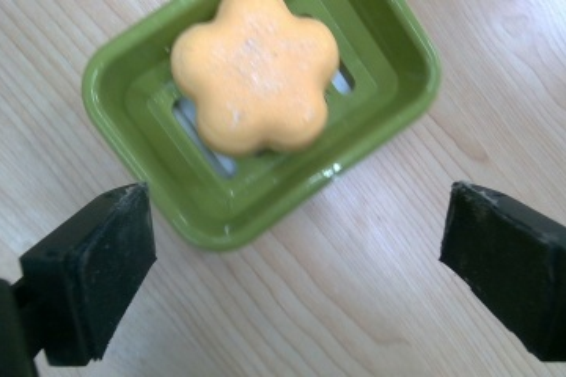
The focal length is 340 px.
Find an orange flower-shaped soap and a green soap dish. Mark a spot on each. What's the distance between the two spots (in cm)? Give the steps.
Orange flower-shaped soap: pixel (255, 74), depth ≈ 11.7 cm
Green soap dish: pixel (418, 87), depth ≈ 12.6 cm
Difference in the image plane ≈ 6.0 cm
Depth difference = 12.6 - 11.7 = 0.9 cm
Distance = sqrt(difference in the image plane^2 + depth difference^2) = sqrt(6.0^2 + 0.9^2) = 6.1 cm
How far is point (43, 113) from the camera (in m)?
0.16
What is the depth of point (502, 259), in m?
0.07
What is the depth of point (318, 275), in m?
0.17
